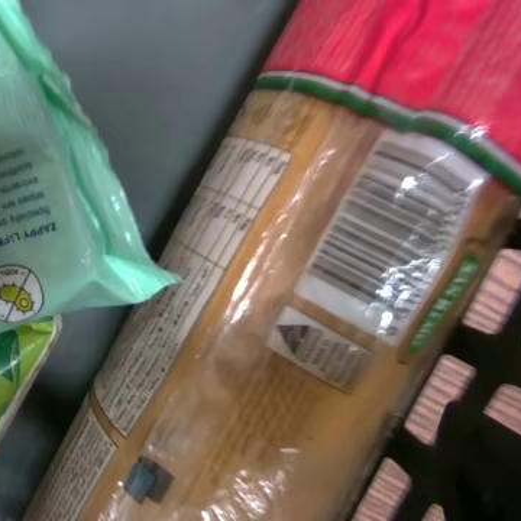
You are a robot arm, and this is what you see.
[request] Work out how far the barcode at pixel (395,226) is from the camera's viewpoint.
[reply] 111 mm
[request] Could you tell me the width of the barcode at pixel (395,226)?
[reply] 27 mm
[request] Determine the length of the barcode at pixel (395,226).
[reply] 39 mm
